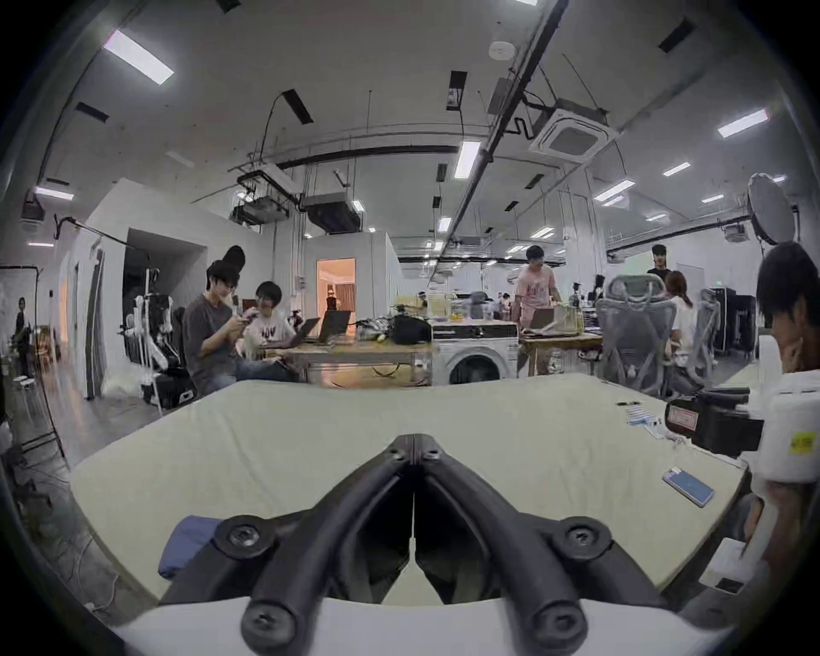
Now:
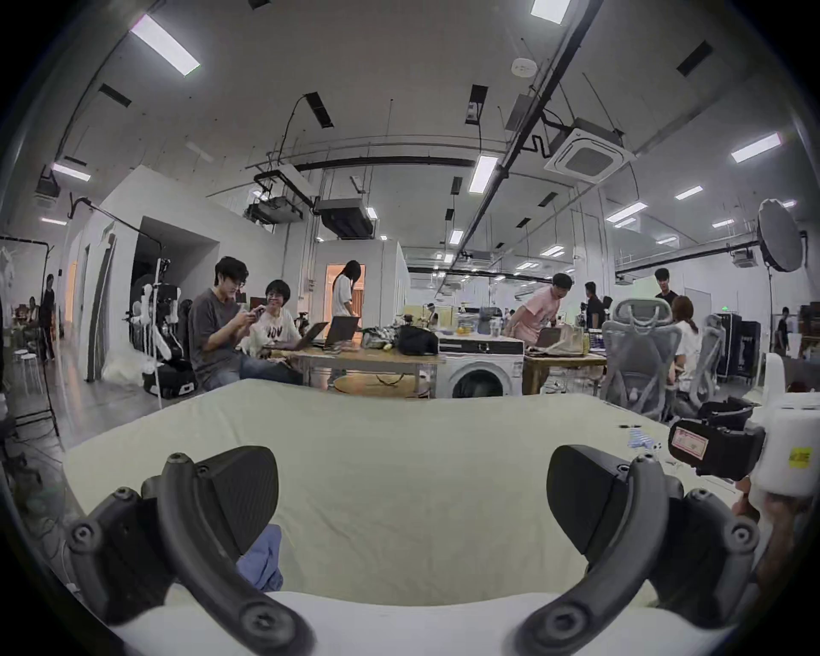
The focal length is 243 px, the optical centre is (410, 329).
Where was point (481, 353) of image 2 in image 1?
[476, 338]
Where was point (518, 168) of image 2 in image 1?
[502, 151]
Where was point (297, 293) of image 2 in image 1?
[289, 292]
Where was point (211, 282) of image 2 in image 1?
[202, 287]
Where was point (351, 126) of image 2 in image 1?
[331, 120]
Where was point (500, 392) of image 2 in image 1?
[496, 376]
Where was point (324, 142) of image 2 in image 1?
[305, 138]
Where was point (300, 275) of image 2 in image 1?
[290, 273]
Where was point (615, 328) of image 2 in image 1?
[609, 305]
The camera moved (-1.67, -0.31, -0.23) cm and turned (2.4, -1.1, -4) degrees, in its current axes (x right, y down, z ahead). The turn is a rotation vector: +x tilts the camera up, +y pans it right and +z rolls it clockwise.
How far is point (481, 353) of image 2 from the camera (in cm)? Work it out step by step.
In image 1: (476, 338)
Lens distortion: small
Without the rotation = (476, 338) rotated by (-2.4, 1.1, 4) degrees = (480, 353)
Parallax in x = 480 - 481 = -1 px, too small to triangulate
Estimated depth ~ 151.8 cm
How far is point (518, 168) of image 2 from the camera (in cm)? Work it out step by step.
In image 1: (502, 151)
Lens distortion: too large to triangulate
Estimated depth ~ 513.0 cm
